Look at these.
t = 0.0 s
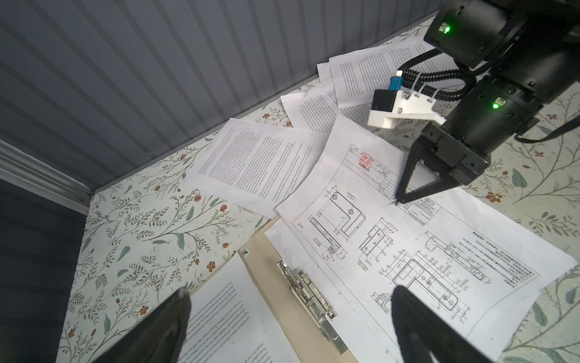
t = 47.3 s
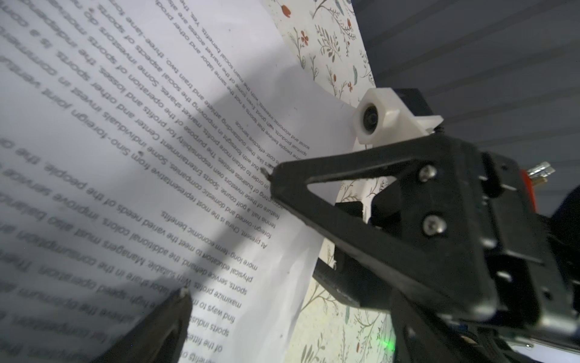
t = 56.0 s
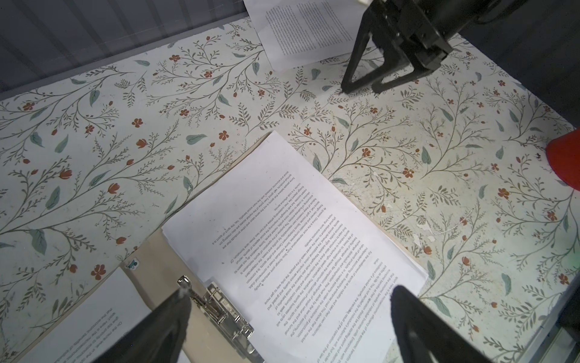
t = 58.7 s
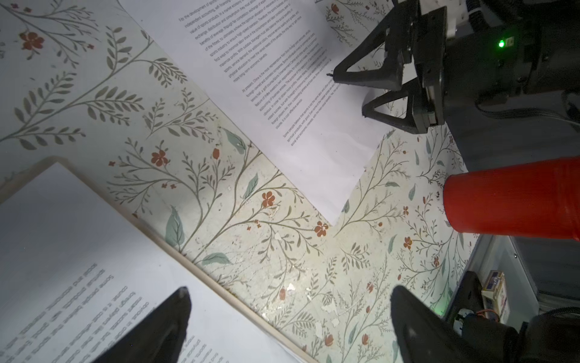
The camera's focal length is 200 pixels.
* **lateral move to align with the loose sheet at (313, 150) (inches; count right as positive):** +1.3
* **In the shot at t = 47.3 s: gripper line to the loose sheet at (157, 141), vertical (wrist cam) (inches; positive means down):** -2.4
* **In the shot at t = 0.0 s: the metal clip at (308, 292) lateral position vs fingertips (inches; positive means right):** +1.1
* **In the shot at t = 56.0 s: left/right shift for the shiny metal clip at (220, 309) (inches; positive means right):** -3.2
